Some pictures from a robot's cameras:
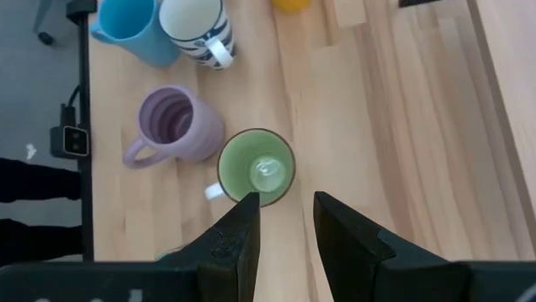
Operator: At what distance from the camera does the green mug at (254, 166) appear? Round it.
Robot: about 41 cm
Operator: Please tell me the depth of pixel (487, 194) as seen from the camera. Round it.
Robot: about 37 cm
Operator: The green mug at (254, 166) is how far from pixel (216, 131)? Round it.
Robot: about 7 cm
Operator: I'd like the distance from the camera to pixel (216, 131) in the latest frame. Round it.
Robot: about 39 cm
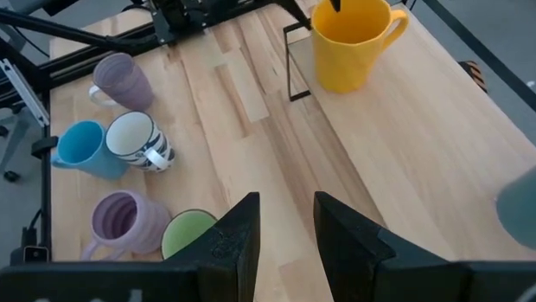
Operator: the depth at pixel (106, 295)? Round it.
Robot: about 4 cm
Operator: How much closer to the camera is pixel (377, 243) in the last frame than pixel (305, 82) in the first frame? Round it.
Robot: 36 cm
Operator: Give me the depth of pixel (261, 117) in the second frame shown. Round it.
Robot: about 57 cm
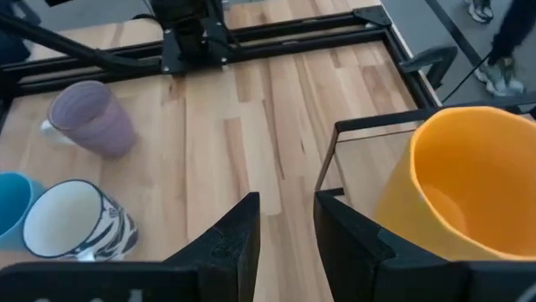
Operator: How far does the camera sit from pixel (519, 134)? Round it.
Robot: about 17 cm
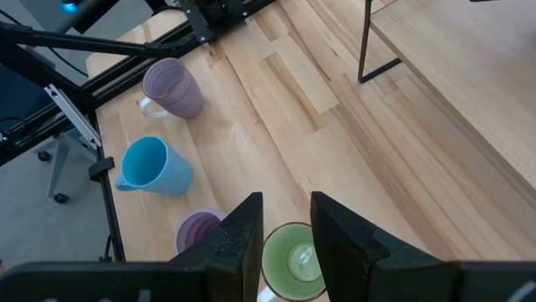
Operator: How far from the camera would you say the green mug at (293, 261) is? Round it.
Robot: about 41 cm
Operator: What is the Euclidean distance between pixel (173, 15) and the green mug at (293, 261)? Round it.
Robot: about 65 cm
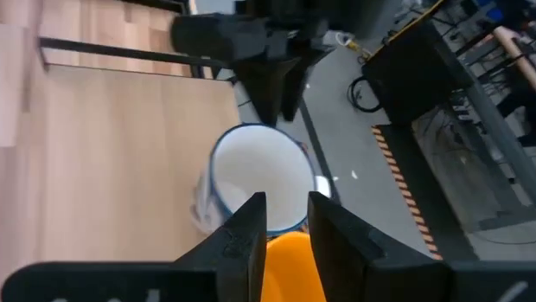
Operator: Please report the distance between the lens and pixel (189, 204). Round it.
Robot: about 28 cm
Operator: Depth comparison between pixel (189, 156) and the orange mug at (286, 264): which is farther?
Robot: pixel (189, 156)
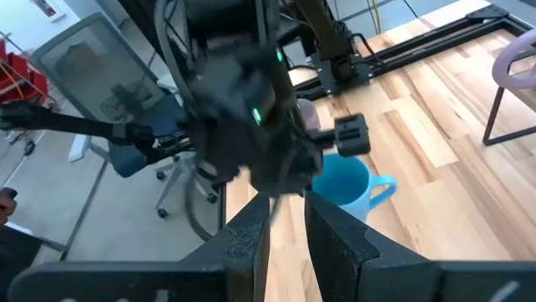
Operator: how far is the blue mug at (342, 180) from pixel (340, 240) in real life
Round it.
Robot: about 34 cm
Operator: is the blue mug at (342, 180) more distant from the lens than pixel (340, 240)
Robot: yes
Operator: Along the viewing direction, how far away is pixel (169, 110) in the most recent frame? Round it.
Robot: about 174 cm
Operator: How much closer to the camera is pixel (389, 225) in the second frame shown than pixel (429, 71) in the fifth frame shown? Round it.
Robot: 177 cm
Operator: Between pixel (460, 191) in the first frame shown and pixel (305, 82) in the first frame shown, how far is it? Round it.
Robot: about 26 cm
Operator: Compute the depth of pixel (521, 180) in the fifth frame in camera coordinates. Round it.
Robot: about 196 cm
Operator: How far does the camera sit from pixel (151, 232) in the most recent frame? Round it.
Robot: about 184 cm
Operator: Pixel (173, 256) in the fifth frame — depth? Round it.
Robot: about 25 cm
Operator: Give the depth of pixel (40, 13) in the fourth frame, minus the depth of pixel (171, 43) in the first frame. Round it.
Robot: 33 cm
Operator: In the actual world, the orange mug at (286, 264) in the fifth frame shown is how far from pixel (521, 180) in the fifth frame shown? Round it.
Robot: about 245 cm
